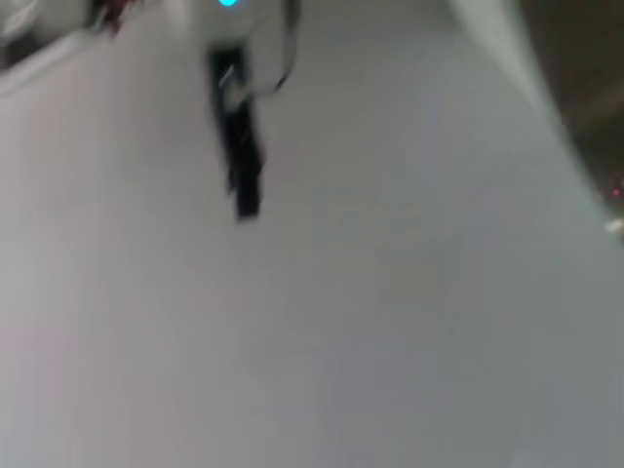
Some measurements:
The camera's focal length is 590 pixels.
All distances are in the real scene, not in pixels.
**What is the direct line distance between point (524, 299) and point (87, 63)?**
I'd say 553 millimeters.

**Along the viewing direction, how far away is point (601, 287)?**
The camera is 444 millimeters from point (601, 287).

**Find the depth of point (524, 299).**
Looks like 450 millimeters.

**Farther one, point (61, 314) or point (87, 63)?**
My answer is point (87, 63).

**Point (528, 366) is how far from the camera?**
I'd estimate 427 millimeters.

**how far away is point (386, 89) from the camera in this shot**
It's 550 millimeters away.

**distance camera point (604, 367)**
Maybe 414 millimeters.

